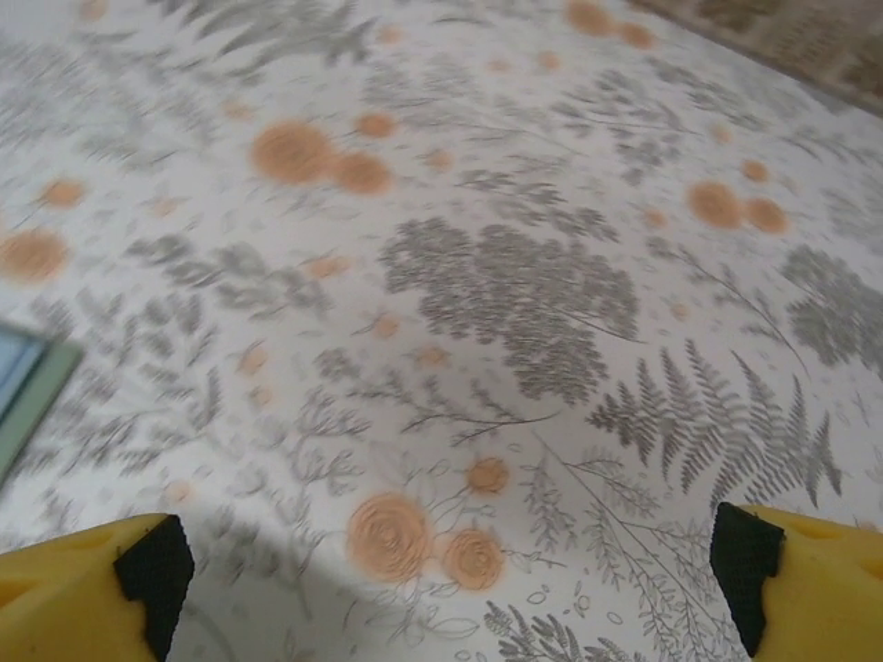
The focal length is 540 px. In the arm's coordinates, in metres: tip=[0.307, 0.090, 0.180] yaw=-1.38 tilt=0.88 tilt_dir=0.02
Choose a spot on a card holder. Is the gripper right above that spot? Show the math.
Card holder: pixel (28, 374)
Spot straight below the gripper: (374, 559)
Error right in the image: about -0.159 m
Error up in the image: about 0.078 m
Image right, in the arm's axes = (cos(yaw), sin(yaw)) = (cos(-1.38), sin(-1.38)) = (0.190, -0.982)
Image up, in the arm's axes = (-sin(yaw), cos(yaw)) = (0.982, 0.190)
Move = error right * image right + error up * image up = -0.159 * (0.190, -0.982) + 0.078 * (0.982, 0.190) = (0.046, 0.171) m
New position = tip + move = (0.307, 0.090) + (0.046, 0.171) = (0.353, 0.261) m
Length of the move = sqrt(0.046^2 + 0.171^2) = 0.177 m
Lined up (within 0.02 m)? 0.177 >= 0.02, so no
